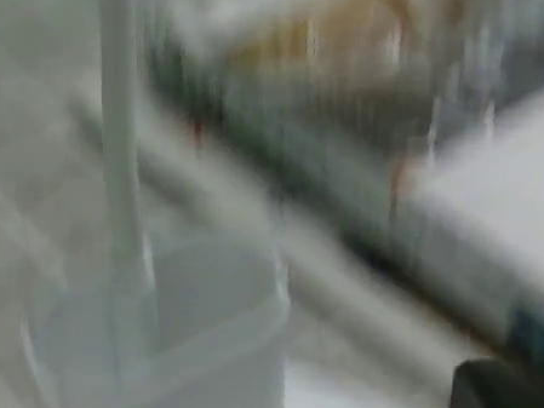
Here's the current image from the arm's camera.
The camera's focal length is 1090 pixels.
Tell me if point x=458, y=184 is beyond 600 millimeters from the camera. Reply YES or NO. NO
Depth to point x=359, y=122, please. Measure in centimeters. 43.8 centimeters from the camera.
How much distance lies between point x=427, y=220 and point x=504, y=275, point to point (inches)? It comes to 1.3 inches.
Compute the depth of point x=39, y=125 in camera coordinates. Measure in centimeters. Looks like 49.3 centimeters.
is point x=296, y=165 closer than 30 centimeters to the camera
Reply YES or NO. NO
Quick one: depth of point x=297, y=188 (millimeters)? Estimated at 441 millimeters.
